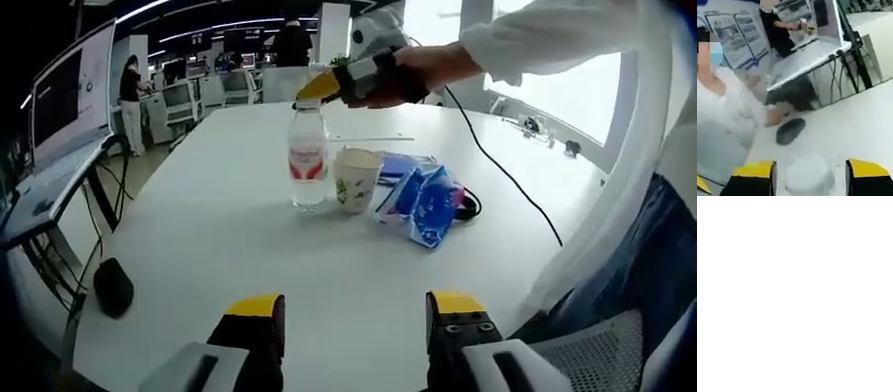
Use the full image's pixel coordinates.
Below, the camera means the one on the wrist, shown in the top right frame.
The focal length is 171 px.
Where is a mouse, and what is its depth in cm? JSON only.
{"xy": [790, 130], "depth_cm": 45.6}
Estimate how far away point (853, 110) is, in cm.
44.8
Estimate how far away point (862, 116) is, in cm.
40.4
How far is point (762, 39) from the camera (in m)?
4.322
